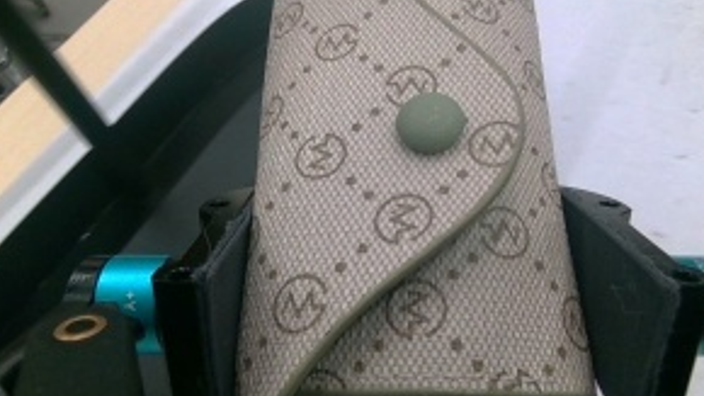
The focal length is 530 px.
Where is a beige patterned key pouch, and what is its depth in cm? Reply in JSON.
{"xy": [413, 317], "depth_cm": 6.7}
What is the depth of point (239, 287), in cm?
7.5
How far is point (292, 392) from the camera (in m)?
0.065
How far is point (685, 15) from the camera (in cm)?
26.9
